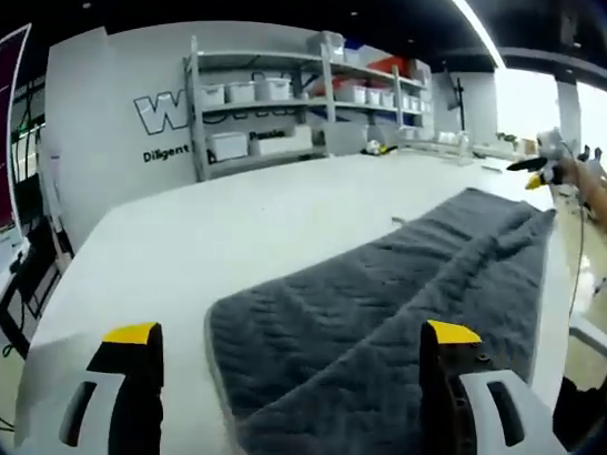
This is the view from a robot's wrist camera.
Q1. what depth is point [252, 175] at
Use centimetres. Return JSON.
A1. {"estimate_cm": 98}

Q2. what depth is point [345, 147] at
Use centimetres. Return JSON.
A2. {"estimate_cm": 247}

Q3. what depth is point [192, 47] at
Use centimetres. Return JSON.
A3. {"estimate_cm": 146}

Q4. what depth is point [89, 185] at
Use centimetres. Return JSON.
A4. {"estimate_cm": 164}

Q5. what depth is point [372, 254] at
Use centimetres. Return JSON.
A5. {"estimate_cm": 30}

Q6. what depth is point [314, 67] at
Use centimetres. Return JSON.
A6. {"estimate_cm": 259}

